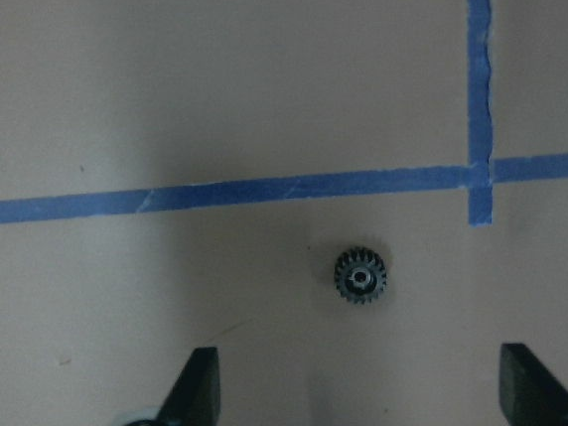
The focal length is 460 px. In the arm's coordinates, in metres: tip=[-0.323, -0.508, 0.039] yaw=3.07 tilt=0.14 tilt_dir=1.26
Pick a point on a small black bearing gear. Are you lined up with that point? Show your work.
Small black bearing gear: at (360, 269)
Spot straight below the gripper: (352, 308)
Offset right in the picture ≈ 0.004 m
Offset up in the picture ≈ 0.015 m
Picture right, in the arm's axes = (cos(yaw), sin(yaw)) = (cos(3.07), sin(3.07)) = (-0.997, 0.072)
Picture up, in the arm's axes = (-sin(yaw), cos(yaw)) = (-0.072, -0.997)
Move = offset right * picture right + offset up * picture up = 0.004 * (-0.997, 0.072) + 0.015 * (-0.072, -0.997) = (-0.005, -0.015) m
Target = tip + move = (-0.323, -0.508) + (-0.005, -0.015) = (-0.328, -0.523) m
Distance to move = sqrt((-0.005)^2 + (-0.015)^2) = 0.016 m
Lined up (within 0.02 m)? 0.016 < 0.02, so yes
